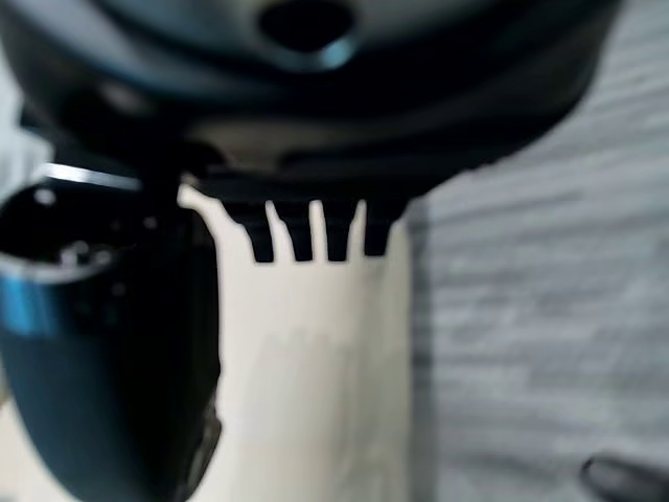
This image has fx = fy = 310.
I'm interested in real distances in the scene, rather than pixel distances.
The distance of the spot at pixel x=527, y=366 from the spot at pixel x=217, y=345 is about 607 mm.
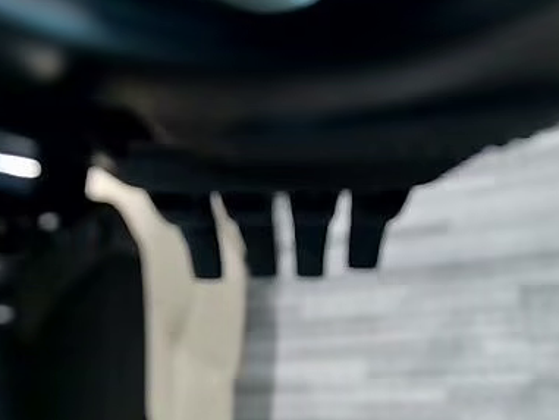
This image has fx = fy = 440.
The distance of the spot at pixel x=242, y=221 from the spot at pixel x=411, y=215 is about 650 mm.
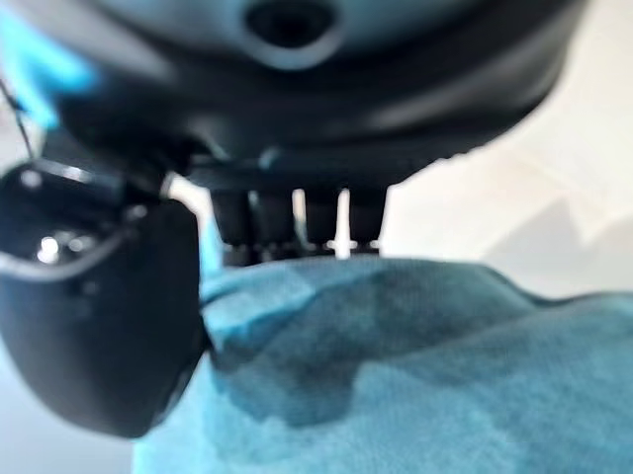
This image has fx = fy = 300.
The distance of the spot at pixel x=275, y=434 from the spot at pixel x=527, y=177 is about 379 mm.
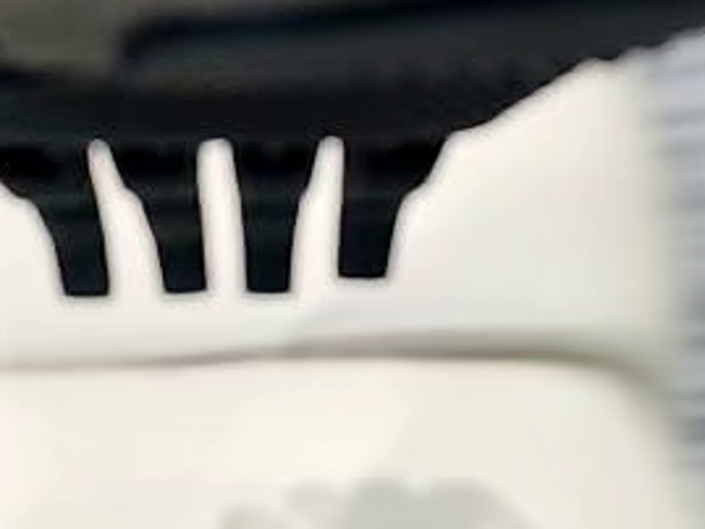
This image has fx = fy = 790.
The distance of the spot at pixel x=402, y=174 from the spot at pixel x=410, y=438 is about 218 mm.
